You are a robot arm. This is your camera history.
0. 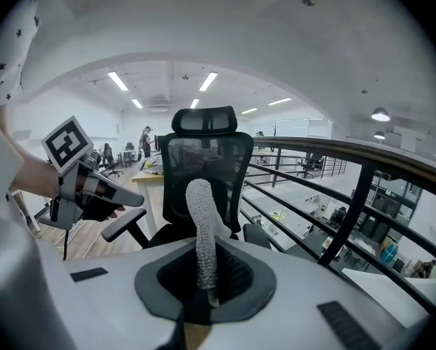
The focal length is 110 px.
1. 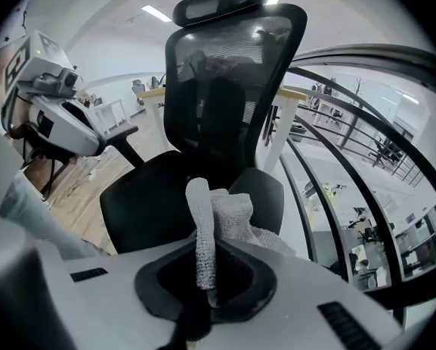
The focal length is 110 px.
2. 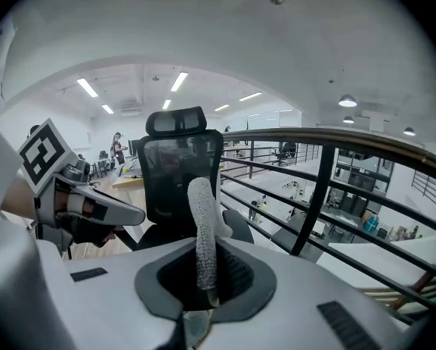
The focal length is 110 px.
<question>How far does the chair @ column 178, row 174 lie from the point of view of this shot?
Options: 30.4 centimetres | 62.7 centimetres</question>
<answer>62.7 centimetres</answer>
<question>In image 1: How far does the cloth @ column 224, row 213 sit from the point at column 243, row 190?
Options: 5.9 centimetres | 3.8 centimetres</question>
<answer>5.9 centimetres</answer>
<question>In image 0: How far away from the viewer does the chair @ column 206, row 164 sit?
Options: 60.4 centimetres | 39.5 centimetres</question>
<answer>60.4 centimetres</answer>
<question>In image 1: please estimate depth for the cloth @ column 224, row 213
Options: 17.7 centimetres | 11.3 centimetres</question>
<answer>11.3 centimetres</answer>
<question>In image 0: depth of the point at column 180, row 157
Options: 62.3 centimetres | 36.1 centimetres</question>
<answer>62.3 centimetres</answer>
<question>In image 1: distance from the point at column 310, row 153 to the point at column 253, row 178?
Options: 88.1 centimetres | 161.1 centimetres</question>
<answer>161.1 centimetres</answer>
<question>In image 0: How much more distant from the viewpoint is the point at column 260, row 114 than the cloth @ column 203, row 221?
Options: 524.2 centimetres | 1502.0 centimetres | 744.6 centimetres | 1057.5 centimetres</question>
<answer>524.2 centimetres</answer>
